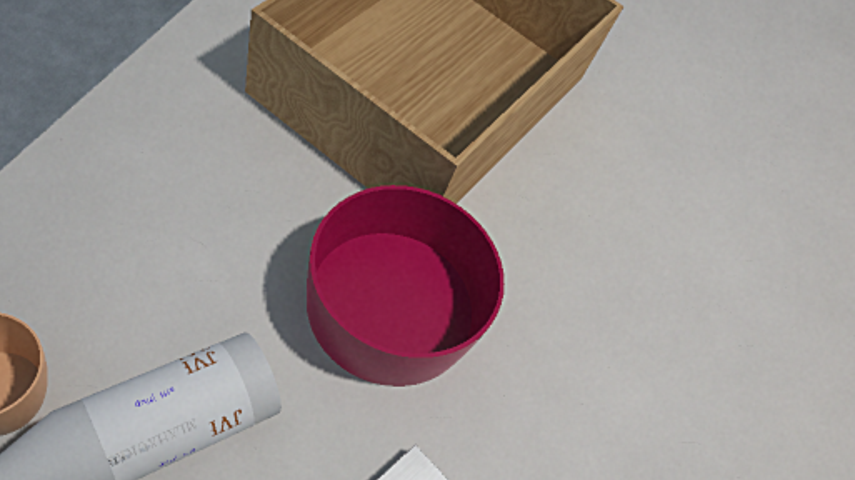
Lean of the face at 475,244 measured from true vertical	3°
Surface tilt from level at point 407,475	0°
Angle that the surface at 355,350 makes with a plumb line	3°
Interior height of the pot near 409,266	1.7 inches
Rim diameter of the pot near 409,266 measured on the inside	4.1 inches
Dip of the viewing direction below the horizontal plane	54°
